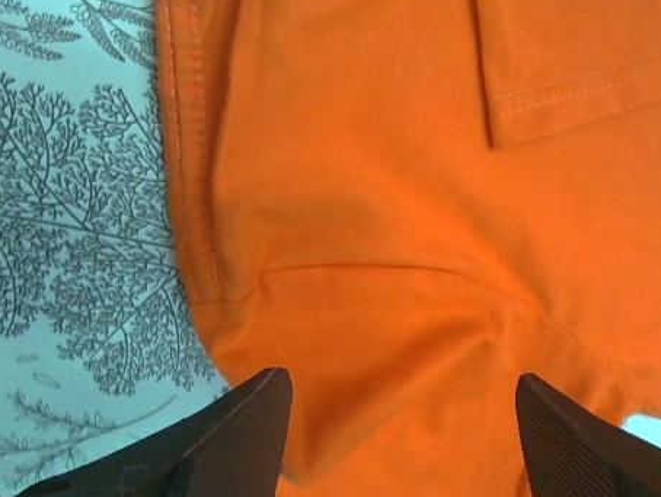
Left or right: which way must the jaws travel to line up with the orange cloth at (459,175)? Right
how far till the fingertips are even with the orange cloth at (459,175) Approximately 0.095 m
